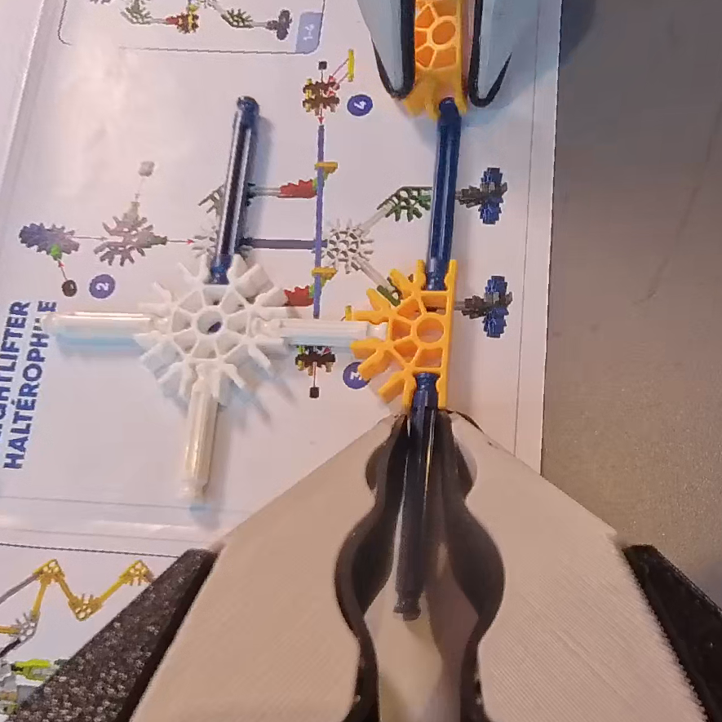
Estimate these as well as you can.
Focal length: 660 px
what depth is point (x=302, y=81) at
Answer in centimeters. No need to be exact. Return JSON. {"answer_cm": 20}
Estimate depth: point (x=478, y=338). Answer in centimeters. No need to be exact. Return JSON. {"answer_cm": 16}
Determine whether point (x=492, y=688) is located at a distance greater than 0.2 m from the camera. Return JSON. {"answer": false}
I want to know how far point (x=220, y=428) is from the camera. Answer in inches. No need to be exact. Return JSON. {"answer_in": 6}
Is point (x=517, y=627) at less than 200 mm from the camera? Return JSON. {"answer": true}
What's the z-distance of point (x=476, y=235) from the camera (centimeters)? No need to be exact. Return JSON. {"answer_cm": 17}
